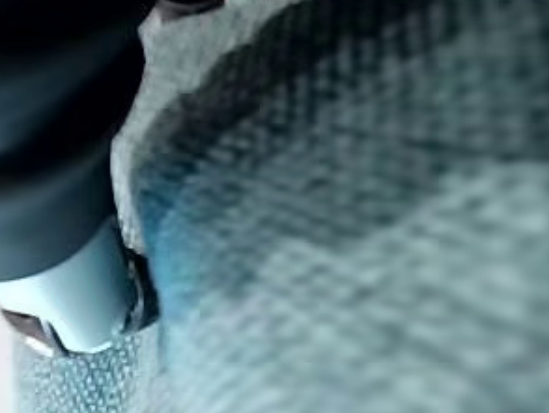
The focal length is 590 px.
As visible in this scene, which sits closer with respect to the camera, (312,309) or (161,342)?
(312,309)

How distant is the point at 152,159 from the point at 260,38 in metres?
0.024

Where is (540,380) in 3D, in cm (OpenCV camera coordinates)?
(2.0, 1.3, 4.9)

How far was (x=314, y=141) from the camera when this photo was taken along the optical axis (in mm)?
73

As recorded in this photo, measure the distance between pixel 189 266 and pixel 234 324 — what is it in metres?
0.012

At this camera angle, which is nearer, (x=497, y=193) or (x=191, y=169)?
(x=497, y=193)

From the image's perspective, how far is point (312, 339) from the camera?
0.211 ft

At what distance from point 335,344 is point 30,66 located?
0.041 meters

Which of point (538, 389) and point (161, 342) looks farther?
point (161, 342)

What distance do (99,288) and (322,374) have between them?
4.2 centimetres

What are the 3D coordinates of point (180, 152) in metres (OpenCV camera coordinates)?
(-0.014, -0.008, 0.087)

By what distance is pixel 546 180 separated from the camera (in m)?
0.055

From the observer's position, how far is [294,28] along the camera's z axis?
0.081 m

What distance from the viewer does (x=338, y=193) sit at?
6.9 cm

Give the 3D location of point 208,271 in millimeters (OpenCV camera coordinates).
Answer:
(-9, 9, 79)

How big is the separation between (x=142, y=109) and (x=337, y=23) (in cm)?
3.4

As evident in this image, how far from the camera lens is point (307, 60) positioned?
7.8 cm

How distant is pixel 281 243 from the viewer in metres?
0.072

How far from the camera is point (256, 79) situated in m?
0.082

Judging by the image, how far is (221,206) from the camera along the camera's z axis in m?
0.079
